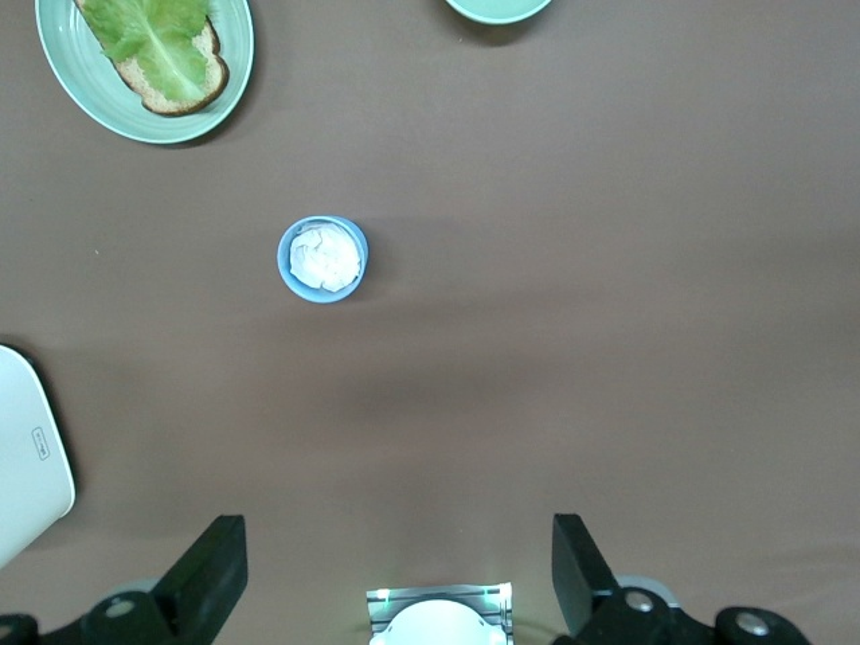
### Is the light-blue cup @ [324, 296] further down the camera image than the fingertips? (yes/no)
No.

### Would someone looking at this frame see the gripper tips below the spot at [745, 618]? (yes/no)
No.

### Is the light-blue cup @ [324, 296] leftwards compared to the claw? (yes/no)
yes

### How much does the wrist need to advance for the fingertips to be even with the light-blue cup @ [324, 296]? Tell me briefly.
The along-axis distance from the fingertips to the light-blue cup @ [324, 296] works out to 32.7 cm.

